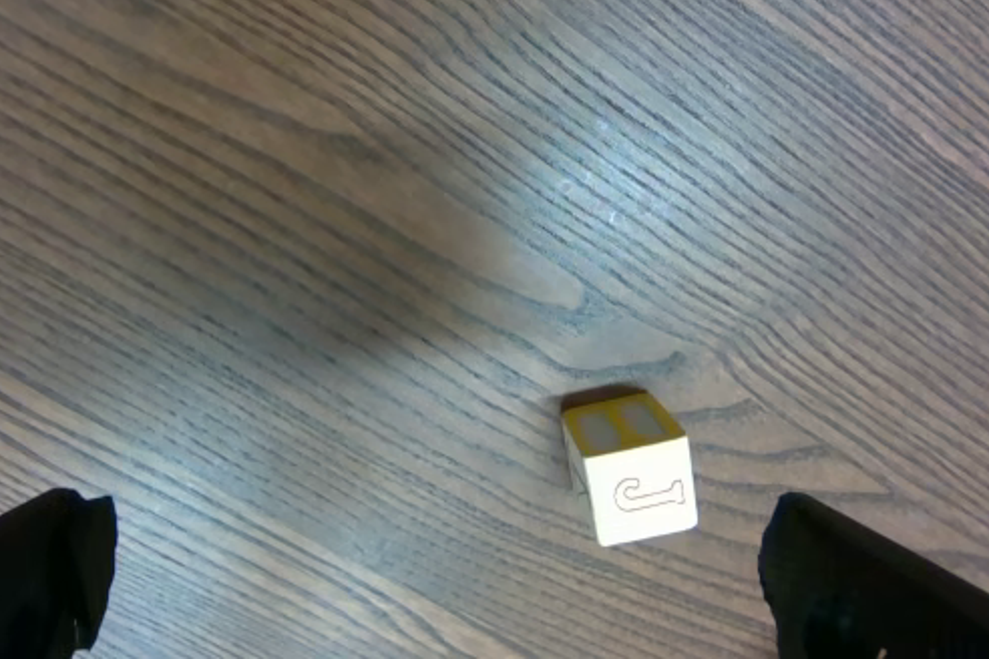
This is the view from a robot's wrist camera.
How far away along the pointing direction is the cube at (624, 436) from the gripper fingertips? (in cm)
8.0 centimeters
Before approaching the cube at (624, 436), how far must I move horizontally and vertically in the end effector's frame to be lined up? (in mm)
61 millimeters right, 46 millimeters down
